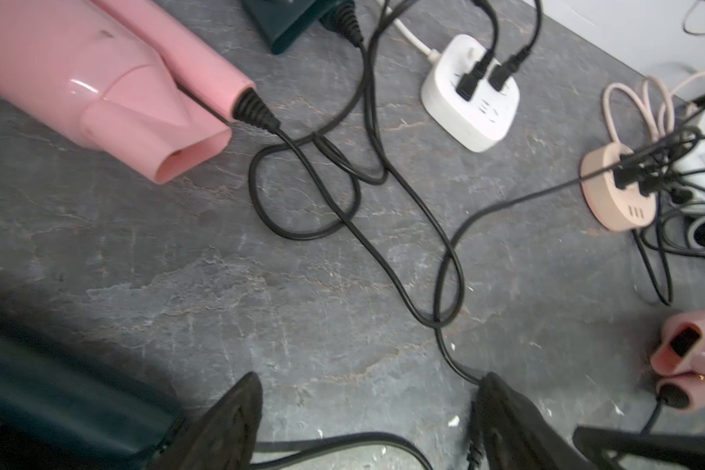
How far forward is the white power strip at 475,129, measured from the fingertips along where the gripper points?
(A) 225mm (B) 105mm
(A) 225mm
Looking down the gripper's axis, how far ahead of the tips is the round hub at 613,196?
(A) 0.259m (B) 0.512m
(A) 0.259m
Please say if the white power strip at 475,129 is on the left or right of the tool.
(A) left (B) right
(B) right
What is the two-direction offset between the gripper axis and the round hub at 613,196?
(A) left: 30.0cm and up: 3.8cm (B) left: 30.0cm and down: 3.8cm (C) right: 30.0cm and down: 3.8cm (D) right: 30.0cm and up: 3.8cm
(C) right: 30.0cm and down: 3.8cm
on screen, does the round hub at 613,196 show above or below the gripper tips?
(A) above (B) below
(A) above
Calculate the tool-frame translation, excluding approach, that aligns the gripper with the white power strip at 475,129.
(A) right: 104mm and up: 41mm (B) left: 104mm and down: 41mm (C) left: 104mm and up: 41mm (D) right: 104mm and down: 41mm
(A) right: 104mm and up: 41mm
